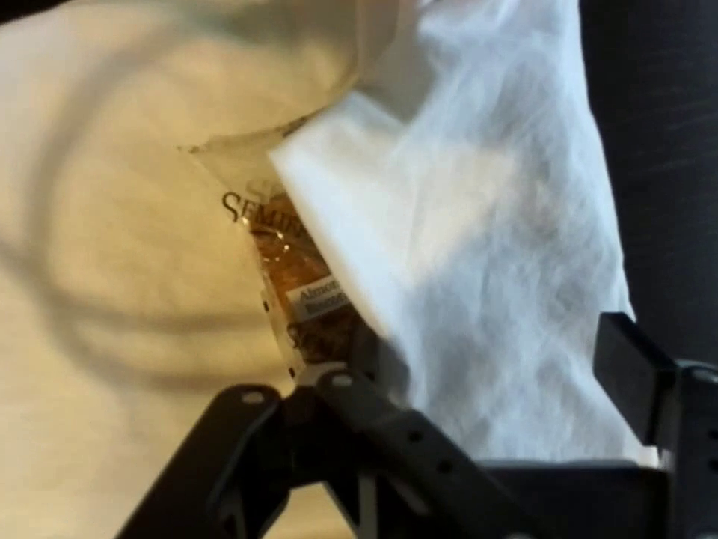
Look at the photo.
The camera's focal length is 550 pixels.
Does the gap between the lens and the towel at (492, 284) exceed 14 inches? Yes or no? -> No.
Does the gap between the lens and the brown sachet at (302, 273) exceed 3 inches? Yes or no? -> Yes.
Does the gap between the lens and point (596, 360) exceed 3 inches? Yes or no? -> Yes.
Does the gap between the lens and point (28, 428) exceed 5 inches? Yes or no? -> Yes.
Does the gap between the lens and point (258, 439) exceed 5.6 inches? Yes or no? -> No.
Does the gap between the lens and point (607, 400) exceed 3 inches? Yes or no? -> Yes.
